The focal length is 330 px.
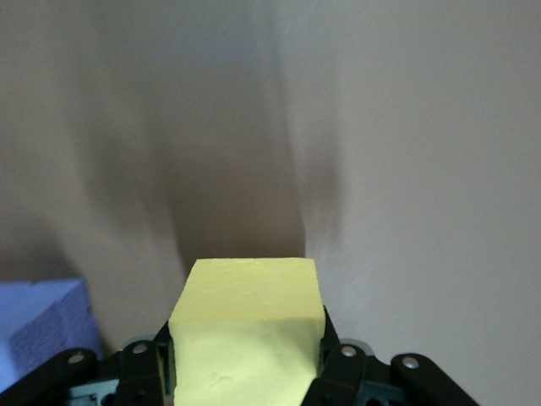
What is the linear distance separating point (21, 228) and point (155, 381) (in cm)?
15.8

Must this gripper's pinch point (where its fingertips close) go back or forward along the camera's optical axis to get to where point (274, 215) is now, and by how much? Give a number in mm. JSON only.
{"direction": "forward", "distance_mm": 22}

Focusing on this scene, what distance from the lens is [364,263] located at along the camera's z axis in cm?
19.2

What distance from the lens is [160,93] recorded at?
17.1 centimetres

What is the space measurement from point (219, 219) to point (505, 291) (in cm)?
17.6

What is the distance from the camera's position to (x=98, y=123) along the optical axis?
17.6 cm

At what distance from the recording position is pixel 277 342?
12.1 centimetres

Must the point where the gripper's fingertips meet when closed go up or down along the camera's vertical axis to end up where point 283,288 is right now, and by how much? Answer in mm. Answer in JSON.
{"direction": "up", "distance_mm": 28}

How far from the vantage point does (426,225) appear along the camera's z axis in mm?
186

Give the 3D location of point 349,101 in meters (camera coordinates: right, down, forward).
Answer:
(0.040, -0.055, 0.170)

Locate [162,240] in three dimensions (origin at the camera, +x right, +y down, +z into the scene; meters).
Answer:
(-0.065, 0.020, 0.192)

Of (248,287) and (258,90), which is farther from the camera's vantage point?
(258,90)

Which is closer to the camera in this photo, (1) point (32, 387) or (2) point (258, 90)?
(1) point (32, 387)

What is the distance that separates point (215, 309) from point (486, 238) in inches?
6.26

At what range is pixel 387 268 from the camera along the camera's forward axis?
7.60 inches

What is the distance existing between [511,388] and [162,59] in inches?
11.43

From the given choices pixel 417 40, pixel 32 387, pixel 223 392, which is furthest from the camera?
pixel 417 40

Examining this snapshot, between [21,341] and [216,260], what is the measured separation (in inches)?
3.86

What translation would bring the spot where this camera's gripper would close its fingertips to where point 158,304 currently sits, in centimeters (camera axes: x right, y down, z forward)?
(-6.1, -0.1, 3.8)

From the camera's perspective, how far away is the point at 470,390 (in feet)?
0.697

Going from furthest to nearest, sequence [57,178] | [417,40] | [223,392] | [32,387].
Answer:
[57,178], [417,40], [223,392], [32,387]

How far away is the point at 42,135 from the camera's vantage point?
0.584ft

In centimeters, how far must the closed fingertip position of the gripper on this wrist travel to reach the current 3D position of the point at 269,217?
6.1

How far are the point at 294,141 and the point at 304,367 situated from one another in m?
0.109

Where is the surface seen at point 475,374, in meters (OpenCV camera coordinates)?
(0.131, 0.108, 0.210)

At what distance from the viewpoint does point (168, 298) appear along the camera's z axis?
201 millimetres

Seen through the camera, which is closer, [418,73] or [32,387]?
[32,387]
